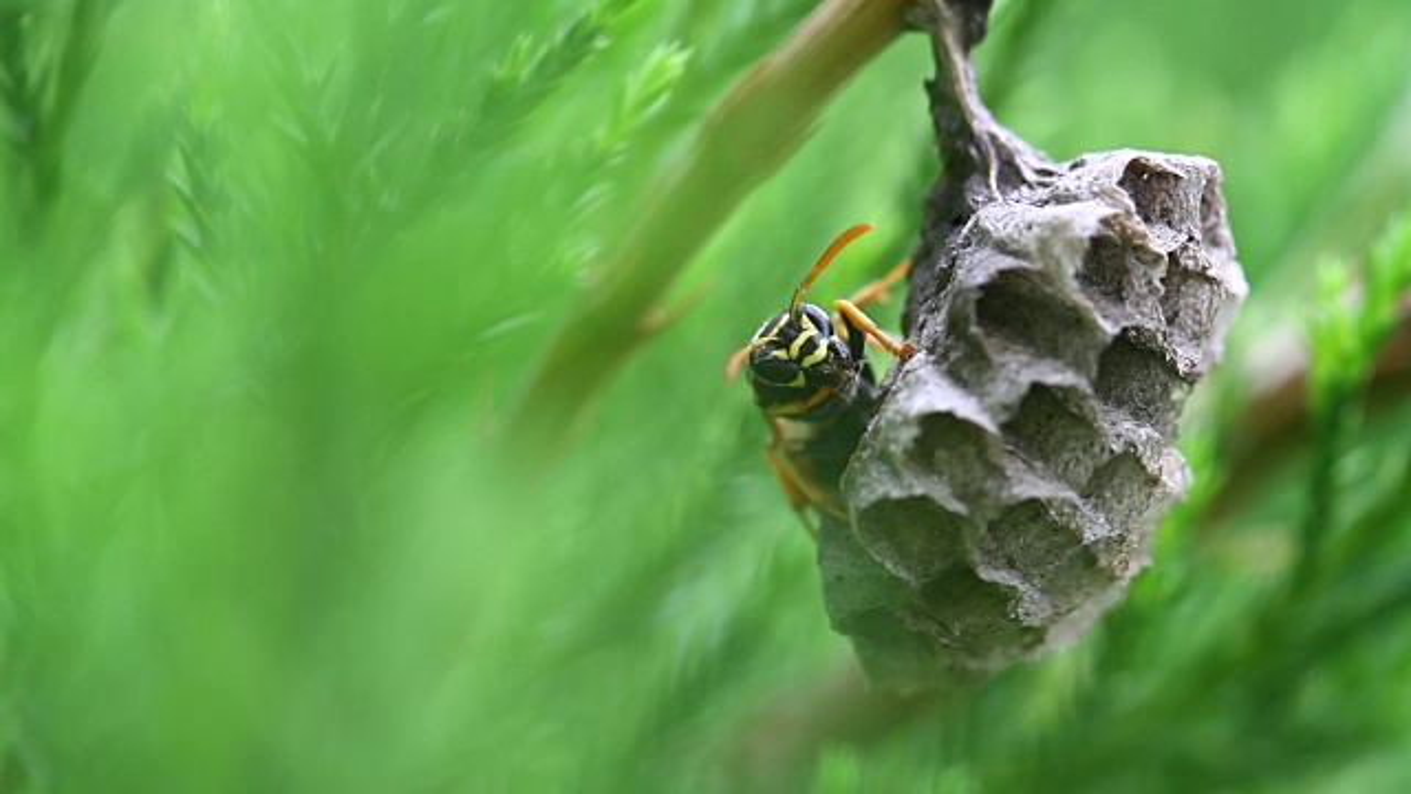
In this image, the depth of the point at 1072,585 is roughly 83 millimeters.
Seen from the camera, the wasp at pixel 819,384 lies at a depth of 87 millimeters.
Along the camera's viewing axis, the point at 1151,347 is 80 millimeters out.
